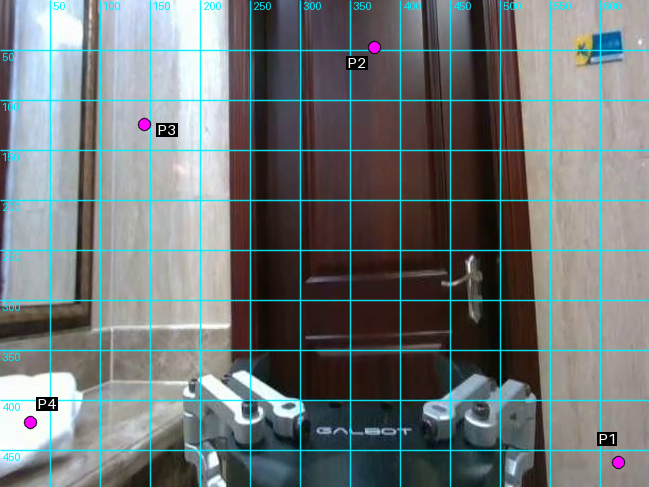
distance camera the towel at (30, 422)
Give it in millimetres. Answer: Approximately 531 millimeters.
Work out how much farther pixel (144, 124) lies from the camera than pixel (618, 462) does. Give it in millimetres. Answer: Pixel (144, 124) is farther by 255 millimeters.
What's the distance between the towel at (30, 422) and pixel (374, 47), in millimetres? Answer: Roughly 1060 millimeters.
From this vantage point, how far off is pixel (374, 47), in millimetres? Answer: Roughly 1095 millimeters from the viewpoint.
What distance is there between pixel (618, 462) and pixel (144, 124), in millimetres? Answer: My estimate is 1484 millimeters.
